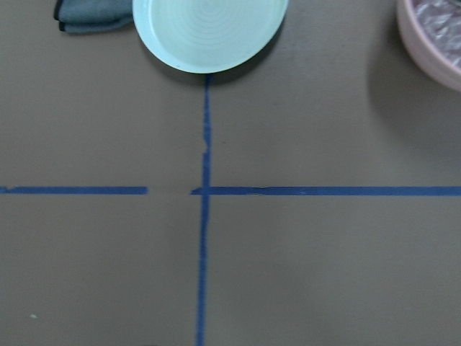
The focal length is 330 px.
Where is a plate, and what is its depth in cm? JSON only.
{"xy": [197, 36], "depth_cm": 40.6}
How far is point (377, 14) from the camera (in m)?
0.378
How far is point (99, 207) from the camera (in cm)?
41.6
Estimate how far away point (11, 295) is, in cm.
42.7
